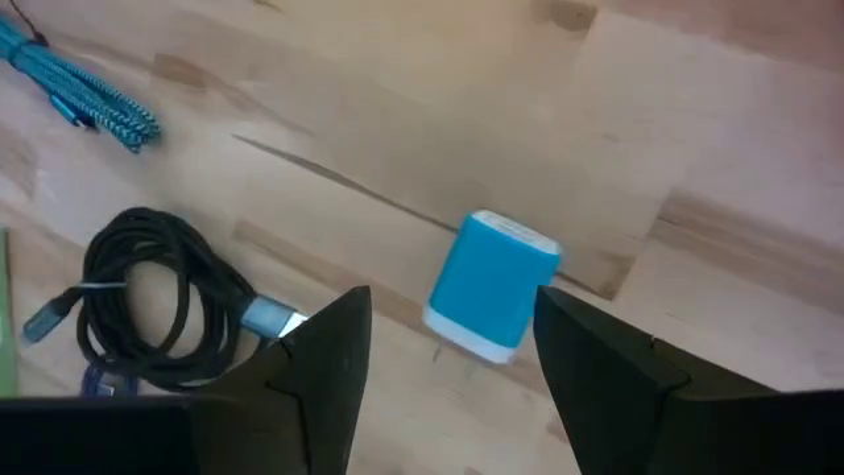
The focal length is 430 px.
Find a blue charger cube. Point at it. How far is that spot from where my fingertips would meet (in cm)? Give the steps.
Where the fingertips would meet: at (461, 308), depth ≈ 10.9 cm
Blue charger cube: at (503, 261), depth ≈ 14.5 cm
Ahead = object depth - fingertip depth = 14.5 - 10.9 = 3.6 cm
Right of the fingertips ≈ 1.7 cm
Down from the fingertips ≈ -0.9 cm
Total distance = sqrt(ahead^2 + right^2 + down^2) = sqrt(3.6^2 + 1.7^2 + (-0.9)^2) = 4.1 cm
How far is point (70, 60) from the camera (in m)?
0.218
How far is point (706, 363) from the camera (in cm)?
6.7
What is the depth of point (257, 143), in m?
0.188
